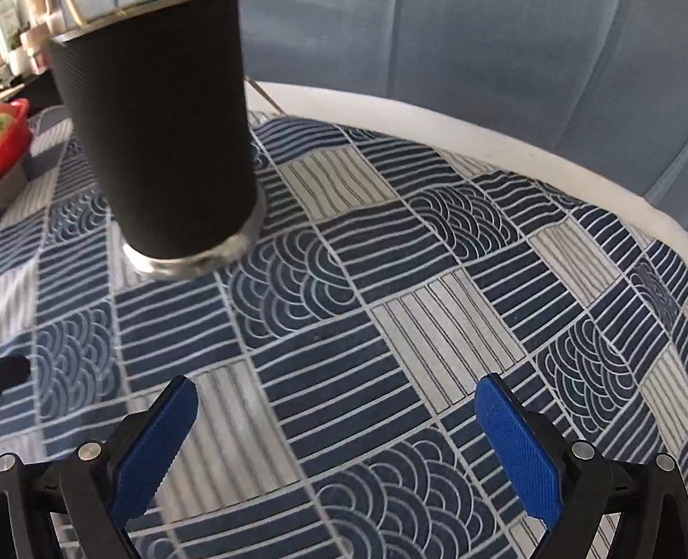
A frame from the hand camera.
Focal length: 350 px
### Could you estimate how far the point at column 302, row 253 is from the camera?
22.1 cm

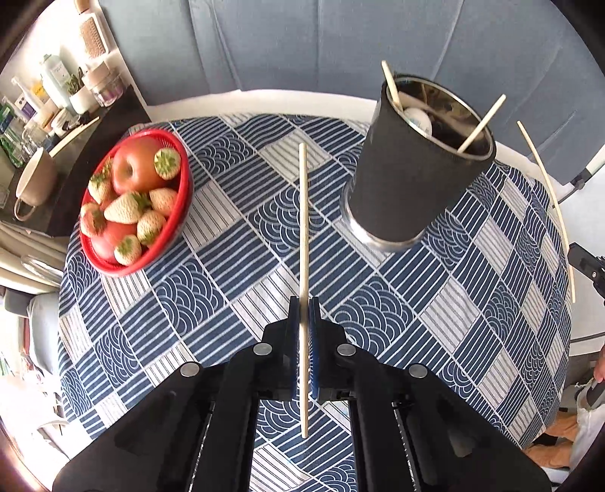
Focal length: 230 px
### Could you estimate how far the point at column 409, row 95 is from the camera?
16.7 cm

